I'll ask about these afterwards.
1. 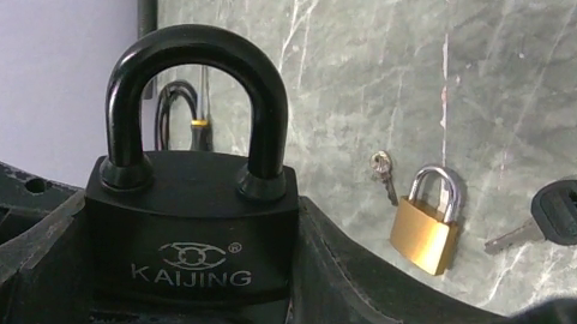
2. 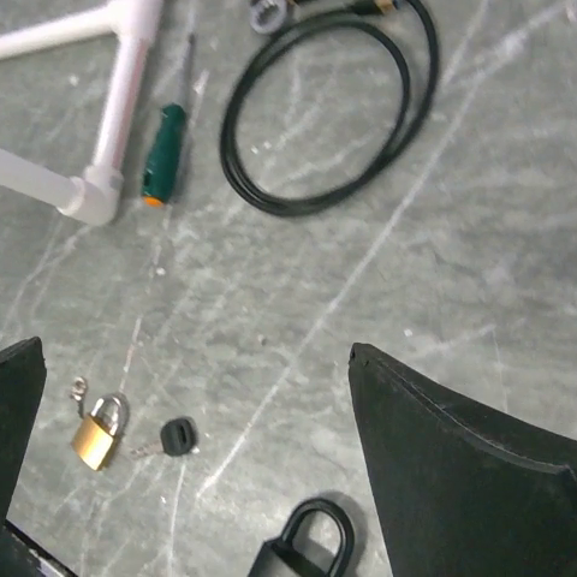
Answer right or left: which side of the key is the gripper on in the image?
right
